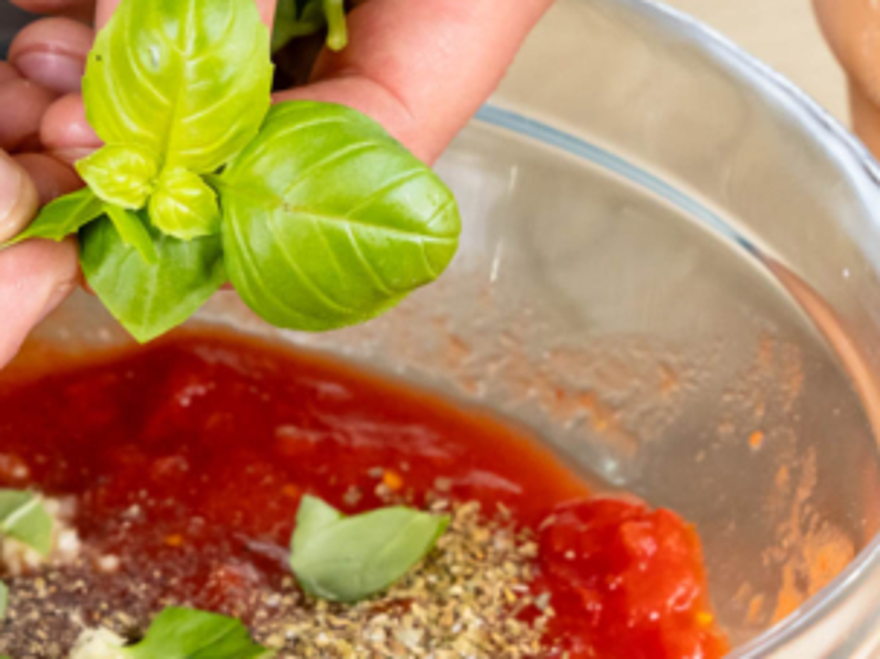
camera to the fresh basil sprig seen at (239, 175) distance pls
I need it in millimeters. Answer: 475 mm
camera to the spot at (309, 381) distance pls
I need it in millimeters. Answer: 607 mm
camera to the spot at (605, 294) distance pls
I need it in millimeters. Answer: 612 mm
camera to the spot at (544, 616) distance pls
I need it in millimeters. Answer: 537 mm
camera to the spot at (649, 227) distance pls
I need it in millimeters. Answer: 604 mm
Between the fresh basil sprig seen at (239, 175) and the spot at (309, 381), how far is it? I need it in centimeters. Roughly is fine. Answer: 14 cm
